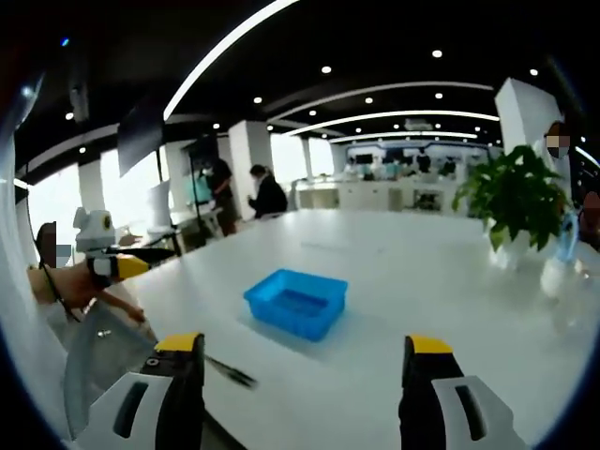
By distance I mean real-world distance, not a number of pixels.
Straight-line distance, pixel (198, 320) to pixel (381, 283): 42.2 cm.
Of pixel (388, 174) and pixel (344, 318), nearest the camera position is pixel (344, 318).
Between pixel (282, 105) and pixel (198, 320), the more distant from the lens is pixel (282, 105).
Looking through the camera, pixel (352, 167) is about 554.6 cm away.
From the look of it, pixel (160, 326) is 33.7 cm from the camera.
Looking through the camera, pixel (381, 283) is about 42.9 cm away.
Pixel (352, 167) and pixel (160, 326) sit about 600.1 cm from each other.
